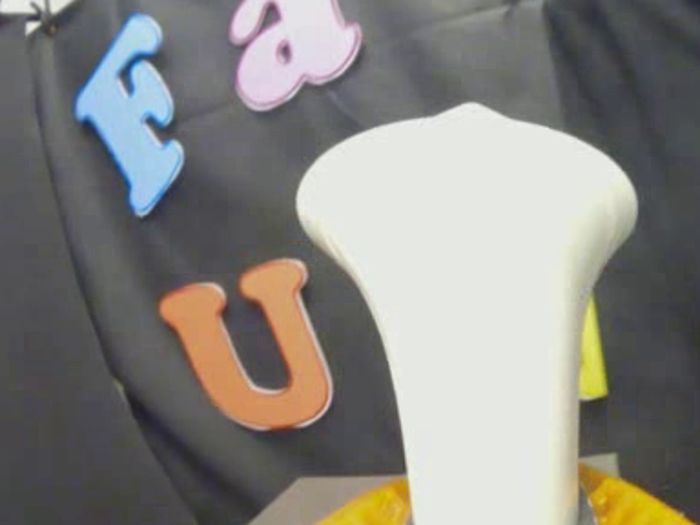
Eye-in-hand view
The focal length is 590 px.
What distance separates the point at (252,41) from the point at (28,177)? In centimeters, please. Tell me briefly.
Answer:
Around 51.4 centimetres, point to point.
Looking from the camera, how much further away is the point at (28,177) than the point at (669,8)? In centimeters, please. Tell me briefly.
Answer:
73.3 centimetres behind.
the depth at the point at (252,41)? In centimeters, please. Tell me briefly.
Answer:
Estimated at 83.3 centimetres.
